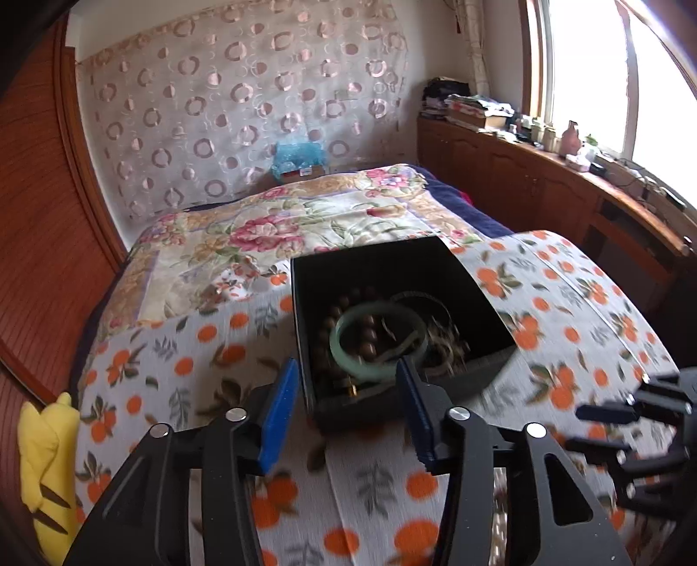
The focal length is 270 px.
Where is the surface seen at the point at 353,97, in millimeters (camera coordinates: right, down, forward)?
(41, -1399, 1507)

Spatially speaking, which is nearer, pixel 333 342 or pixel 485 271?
pixel 333 342

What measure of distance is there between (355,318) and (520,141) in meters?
1.675

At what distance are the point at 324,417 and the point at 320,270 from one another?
121mm

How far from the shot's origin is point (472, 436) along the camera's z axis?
6.3 centimetres

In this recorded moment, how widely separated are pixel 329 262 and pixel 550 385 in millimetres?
215

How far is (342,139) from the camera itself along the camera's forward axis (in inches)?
67.26

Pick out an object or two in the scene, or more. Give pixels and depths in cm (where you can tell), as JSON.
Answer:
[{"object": "wooden cabinet", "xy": [544, 186], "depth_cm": 99.3}, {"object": "black open box", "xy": [479, 300], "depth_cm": 17.1}, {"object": "pale green jade bangle", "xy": [374, 370]}, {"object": "yellow plush toy", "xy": [44, 456]}, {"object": "floral bed", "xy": [304, 222], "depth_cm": 95.8}]

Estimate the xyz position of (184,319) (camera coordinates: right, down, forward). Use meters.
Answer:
(-0.171, 0.025, 0.242)

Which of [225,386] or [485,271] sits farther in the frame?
[485,271]

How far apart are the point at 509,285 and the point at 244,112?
186.0 centimetres

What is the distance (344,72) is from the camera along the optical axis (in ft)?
4.476

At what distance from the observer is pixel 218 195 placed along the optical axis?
1681 millimetres

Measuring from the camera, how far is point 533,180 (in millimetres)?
1046

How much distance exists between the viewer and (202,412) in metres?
0.173

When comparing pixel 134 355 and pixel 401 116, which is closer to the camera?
pixel 134 355

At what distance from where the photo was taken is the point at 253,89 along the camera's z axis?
1283mm

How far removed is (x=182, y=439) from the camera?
6.4 cm
